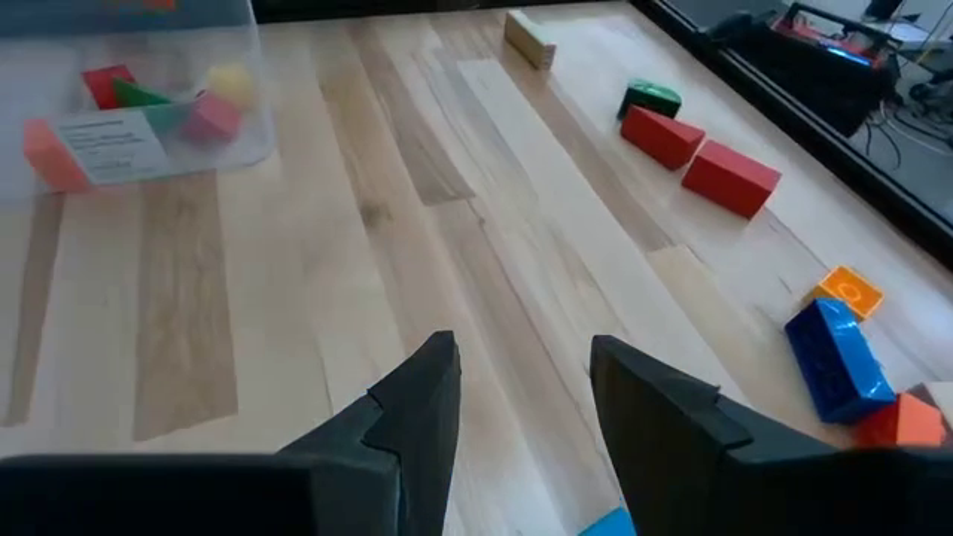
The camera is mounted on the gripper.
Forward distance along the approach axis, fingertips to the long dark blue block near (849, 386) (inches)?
4.9 in
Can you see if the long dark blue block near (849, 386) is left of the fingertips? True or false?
false
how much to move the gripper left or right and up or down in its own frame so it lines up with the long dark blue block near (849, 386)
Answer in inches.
right 7.3 in, down 3.7 in
